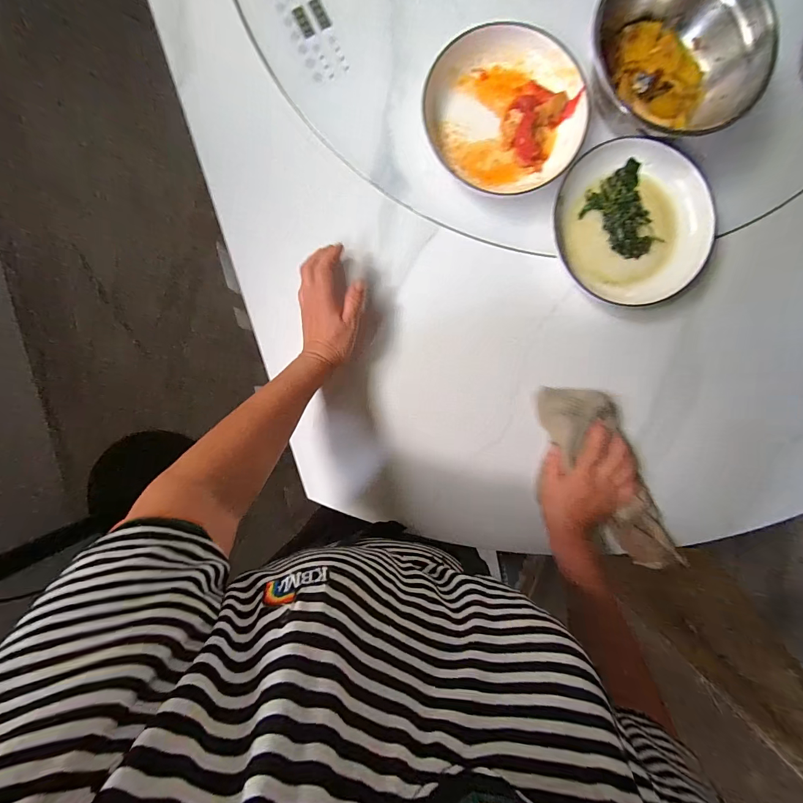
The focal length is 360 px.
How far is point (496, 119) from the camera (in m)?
0.45
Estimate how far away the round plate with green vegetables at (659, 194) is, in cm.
47.1
